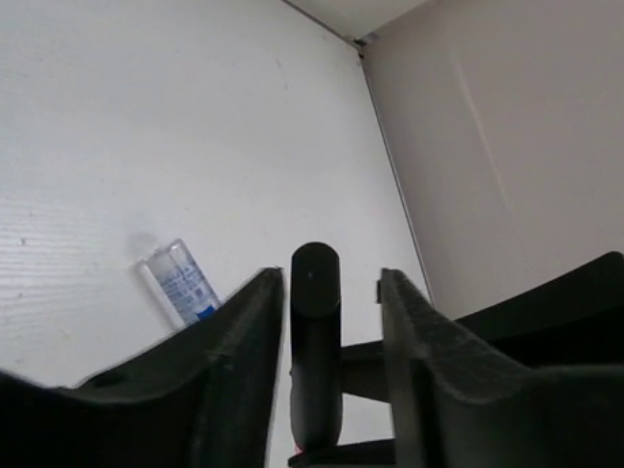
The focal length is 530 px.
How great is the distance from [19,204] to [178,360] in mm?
318

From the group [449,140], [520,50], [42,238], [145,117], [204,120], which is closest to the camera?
[42,238]

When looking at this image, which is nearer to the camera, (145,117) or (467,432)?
(467,432)

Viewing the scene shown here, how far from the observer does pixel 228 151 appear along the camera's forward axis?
54.2cm

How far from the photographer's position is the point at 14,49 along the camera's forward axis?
0.384m

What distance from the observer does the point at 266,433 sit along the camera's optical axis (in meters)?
0.108

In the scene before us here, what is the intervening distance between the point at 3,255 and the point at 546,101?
76.1cm

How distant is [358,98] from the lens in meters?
0.860

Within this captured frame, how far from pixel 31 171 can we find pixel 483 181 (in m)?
0.688

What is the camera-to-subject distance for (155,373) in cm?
7.7

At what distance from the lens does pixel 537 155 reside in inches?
31.93

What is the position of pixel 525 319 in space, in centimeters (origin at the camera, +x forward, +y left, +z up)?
(18.0, -7.4, -3.0)

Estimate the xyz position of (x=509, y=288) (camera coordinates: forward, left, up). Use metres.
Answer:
(0.836, -0.319, -0.087)

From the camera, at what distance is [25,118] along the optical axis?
1.227 ft

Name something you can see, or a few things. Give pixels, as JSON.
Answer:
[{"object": "clear-blue tube", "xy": [183, 280]}]

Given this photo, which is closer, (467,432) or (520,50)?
(467,432)

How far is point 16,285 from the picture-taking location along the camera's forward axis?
0.335 metres

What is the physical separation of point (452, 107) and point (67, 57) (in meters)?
0.651
